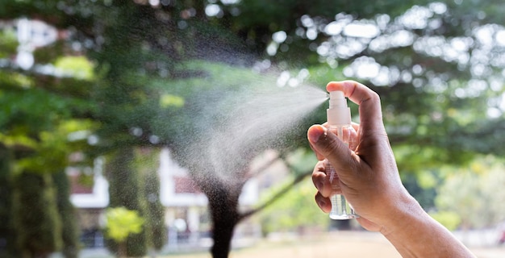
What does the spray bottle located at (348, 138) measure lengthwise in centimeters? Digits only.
12.2
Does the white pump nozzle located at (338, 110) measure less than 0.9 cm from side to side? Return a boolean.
false
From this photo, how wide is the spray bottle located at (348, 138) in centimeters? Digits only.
3.0
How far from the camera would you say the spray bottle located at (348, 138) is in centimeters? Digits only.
70.8
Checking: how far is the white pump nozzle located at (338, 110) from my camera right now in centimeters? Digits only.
70.1
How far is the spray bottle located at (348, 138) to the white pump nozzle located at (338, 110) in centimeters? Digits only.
3.0
